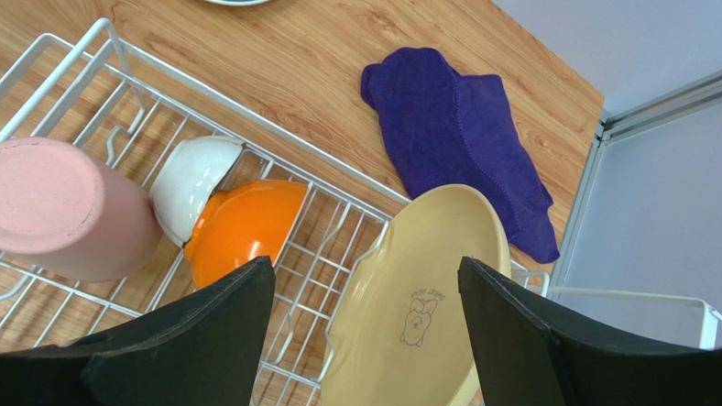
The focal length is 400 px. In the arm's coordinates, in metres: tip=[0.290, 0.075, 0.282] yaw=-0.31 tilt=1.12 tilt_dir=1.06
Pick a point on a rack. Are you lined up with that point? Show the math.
Rack: at (71, 95)
Where the gripper would land if lowered vertically: (268, 283)
Error right in the picture: about -0.152 m
Error up in the picture: about 0.123 m
Picture right, in the arm's axes = (cos(yaw), sin(yaw)) = (cos(-0.31), sin(-0.31)) = (0.952, -0.305)
Picture up, in the arm's axes = (-sin(yaw), cos(yaw)) = (0.305, 0.952)
Move = error right * picture right + error up * picture up = -0.152 * (0.952, -0.305) + 0.123 * (0.305, 0.952) = (-0.107, 0.163) m
New position = tip + move = (0.290, 0.075) + (-0.107, 0.163) = (0.183, 0.238) m
Distance to move = sqrt((-0.107)^2 + 0.163^2) = 0.195 m
Lined up (within 0.02 m)? 0.195 >= 0.02, so no
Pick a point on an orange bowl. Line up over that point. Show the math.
Orange bowl: at (247, 217)
Where the gripper would land if lowered vertically: (268, 283)
Error right in the picture: about -0.035 m
Error up in the picture: about 0.038 m
Picture right, in the arm's axes = (cos(yaw), sin(yaw)) = (cos(-0.31), sin(-0.31)) = (0.952, -0.305)
Picture up, in the arm's axes = (-sin(yaw), cos(yaw)) = (0.305, 0.952)
Move = error right * picture right + error up * picture up = -0.035 * (0.952, -0.305) + 0.038 * (0.305, 0.952) = (-0.022, 0.047) m
New position = tip + move = (0.290, 0.075) + (-0.022, 0.047) = (0.268, 0.122) m
Distance to move = sqrt((-0.022)^2 + 0.047^2) = 0.052 m
Lined up before the move (within 0.02 m)? 0.052 >= 0.02, so no
